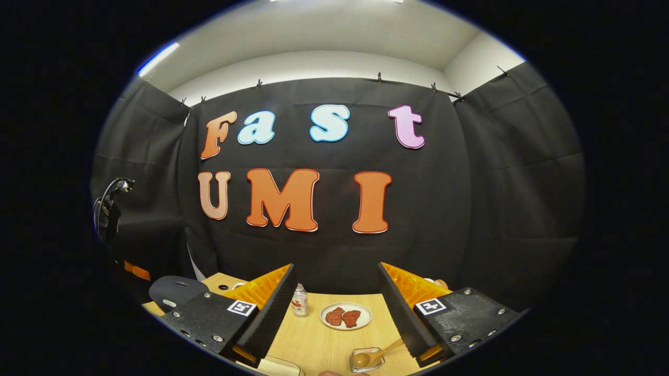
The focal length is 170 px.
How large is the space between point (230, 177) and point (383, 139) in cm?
79.3

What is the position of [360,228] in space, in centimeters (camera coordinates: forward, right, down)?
(71.6, 11.1, 18.5)

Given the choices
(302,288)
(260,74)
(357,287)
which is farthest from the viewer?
(260,74)

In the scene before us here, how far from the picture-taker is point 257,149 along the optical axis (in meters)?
0.748

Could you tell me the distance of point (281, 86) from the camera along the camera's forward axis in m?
0.777

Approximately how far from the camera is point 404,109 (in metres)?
0.756

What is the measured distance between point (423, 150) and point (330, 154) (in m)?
0.462

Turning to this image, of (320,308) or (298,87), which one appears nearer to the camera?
(320,308)

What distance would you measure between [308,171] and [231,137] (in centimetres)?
51.5

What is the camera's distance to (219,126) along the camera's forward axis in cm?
76.5

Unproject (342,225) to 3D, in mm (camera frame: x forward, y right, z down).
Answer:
(718, 28, 168)

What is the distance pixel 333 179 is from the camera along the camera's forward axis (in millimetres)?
730

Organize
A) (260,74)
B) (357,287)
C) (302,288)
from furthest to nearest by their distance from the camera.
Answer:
(260,74) → (357,287) → (302,288)

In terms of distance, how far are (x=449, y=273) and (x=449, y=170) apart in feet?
2.136

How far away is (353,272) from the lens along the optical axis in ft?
2.300

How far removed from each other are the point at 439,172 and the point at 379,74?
79.2cm

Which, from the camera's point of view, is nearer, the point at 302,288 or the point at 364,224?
the point at 302,288

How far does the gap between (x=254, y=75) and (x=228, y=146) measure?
0.721m

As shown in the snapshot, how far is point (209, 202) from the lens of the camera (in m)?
0.740

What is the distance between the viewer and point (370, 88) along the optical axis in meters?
0.770

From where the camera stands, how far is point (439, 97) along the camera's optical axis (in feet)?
2.522

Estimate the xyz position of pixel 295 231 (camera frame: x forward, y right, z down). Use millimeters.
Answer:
(722, -181, 206)

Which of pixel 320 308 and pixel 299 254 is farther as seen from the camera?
pixel 299 254
